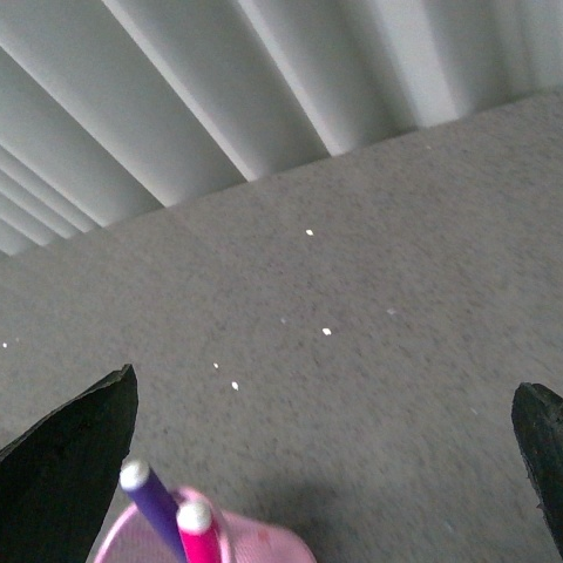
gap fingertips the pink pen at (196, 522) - 5.2 in
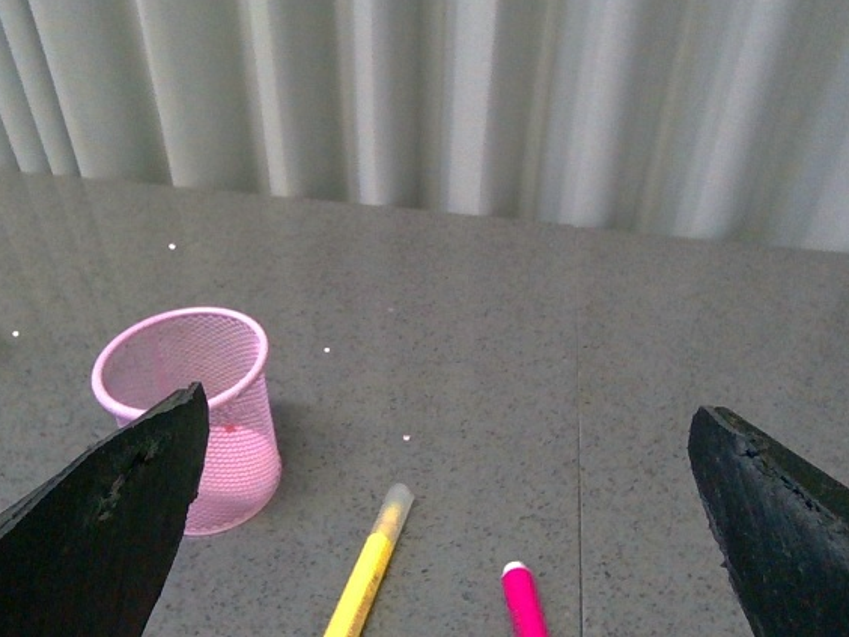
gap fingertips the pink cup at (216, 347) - 10.9 in
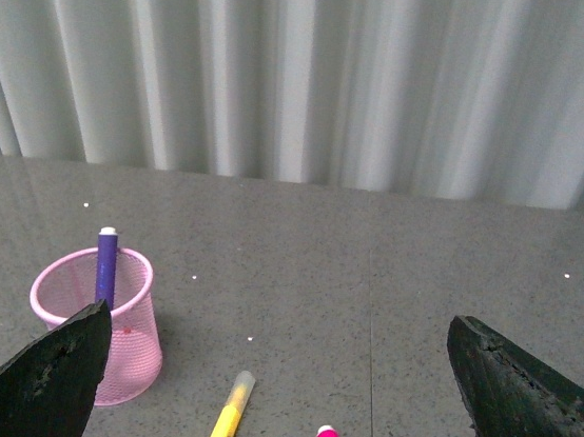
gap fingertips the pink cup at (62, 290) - 11.2 in
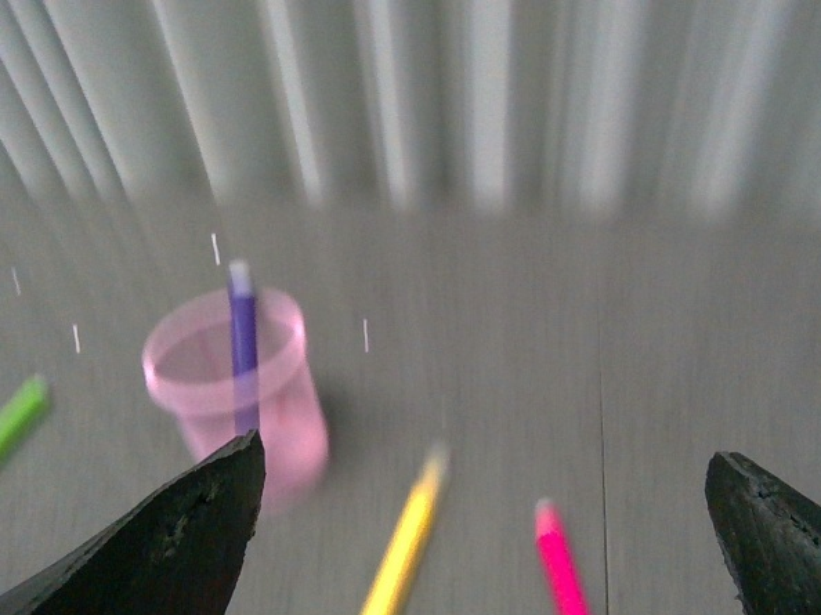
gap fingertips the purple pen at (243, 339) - 10.0 in
